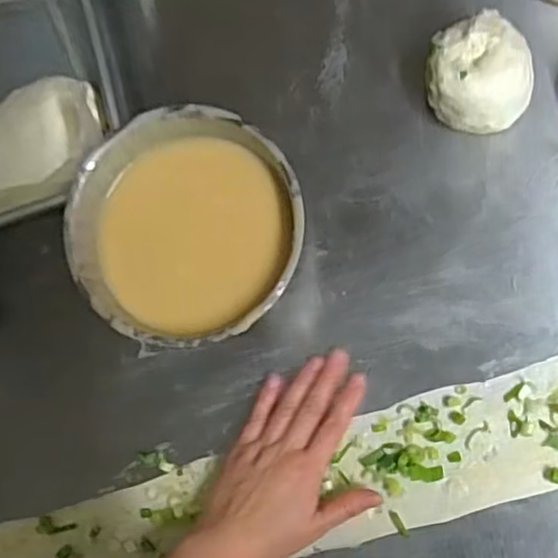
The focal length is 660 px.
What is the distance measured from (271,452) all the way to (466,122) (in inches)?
11.41

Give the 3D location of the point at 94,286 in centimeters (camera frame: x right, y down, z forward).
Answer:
(-12.7, 1.1, 50.7)

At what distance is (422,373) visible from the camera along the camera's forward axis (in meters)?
0.500

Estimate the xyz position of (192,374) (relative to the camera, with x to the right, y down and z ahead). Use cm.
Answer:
(-6.6, 8.0, 54.0)

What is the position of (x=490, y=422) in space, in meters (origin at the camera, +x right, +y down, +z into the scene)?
(0.162, 0.109, 0.475)

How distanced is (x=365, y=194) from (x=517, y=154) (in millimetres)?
126

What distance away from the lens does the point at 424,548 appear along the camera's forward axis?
462mm

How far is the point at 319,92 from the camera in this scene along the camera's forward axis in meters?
0.583

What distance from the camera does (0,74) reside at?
0.665 meters

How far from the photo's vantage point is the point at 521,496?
0.451 m

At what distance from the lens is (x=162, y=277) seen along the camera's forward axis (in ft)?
1.687

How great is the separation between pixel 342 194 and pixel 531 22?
0.203 meters

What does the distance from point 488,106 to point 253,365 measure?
0.871ft

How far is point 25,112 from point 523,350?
0.440 meters

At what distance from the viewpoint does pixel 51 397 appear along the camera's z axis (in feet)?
2.055

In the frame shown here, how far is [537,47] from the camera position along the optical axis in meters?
0.553

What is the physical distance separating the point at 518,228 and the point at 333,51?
0.693ft

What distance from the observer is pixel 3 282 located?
0.615 m
